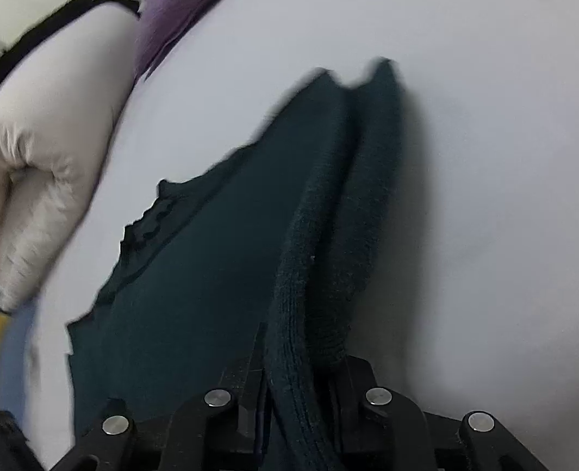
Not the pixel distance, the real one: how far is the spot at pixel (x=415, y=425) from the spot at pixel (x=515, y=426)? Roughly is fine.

6 centimeters

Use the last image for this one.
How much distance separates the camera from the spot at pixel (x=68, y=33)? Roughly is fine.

55 centimeters

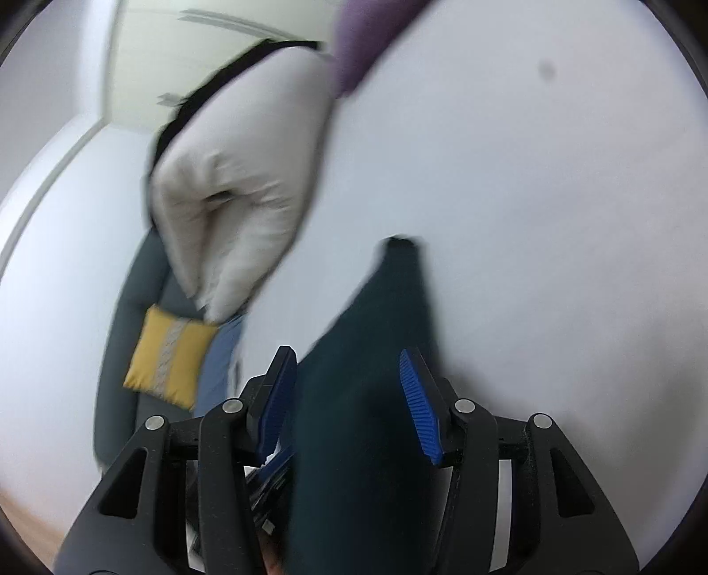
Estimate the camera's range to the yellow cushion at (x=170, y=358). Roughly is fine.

113 centimeters

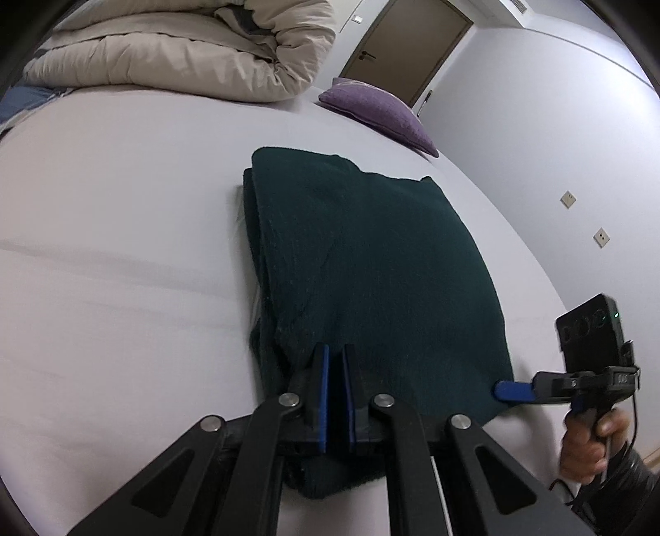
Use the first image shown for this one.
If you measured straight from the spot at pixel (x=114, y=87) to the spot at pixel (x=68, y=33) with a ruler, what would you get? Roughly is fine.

22 centimeters

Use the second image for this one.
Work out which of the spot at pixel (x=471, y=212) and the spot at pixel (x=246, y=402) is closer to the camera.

the spot at pixel (x=246, y=402)

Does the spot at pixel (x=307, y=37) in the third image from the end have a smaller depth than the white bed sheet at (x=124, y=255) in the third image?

no

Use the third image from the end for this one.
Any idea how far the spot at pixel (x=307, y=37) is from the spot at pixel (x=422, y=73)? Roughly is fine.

13 centimeters

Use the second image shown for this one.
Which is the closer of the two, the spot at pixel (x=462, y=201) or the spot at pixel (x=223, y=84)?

the spot at pixel (x=462, y=201)

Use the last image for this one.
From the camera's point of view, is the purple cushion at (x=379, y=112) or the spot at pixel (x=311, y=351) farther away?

the purple cushion at (x=379, y=112)

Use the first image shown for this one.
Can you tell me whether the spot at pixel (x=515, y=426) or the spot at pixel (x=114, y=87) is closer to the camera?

the spot at pixel (x=515, y=426)

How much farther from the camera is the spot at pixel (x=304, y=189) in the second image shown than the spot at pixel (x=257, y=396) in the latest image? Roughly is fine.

42 centimeters

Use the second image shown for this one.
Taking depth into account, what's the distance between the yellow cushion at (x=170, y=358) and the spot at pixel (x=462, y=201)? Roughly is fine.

143 centimeters

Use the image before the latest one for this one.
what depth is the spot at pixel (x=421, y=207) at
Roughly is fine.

19 centimeters

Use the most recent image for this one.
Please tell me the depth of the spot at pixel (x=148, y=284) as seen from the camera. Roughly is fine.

12 centimeters

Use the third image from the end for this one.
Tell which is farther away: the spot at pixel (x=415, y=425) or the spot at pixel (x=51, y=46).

the spot at pixel (x=51, y=46)

